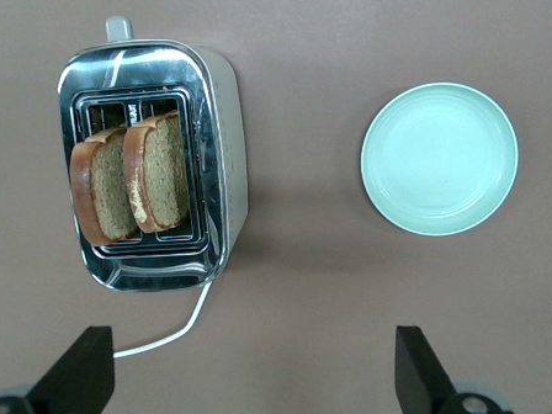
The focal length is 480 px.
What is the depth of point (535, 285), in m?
0.647
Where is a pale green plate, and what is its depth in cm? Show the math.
Location: (439, 160)
Edge pixels: (360, 159), (518, 159)
Apparent size = 518 − 360 = 158 px
Actual size ≈ 19.9 cm
Depth = focal length × actual size / apparent size = 480 × 19.9 / 158 = 60.5 cm
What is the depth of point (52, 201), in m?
0.660
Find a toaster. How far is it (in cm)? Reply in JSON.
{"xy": [226, 148], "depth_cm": 49.4}
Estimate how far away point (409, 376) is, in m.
0.134
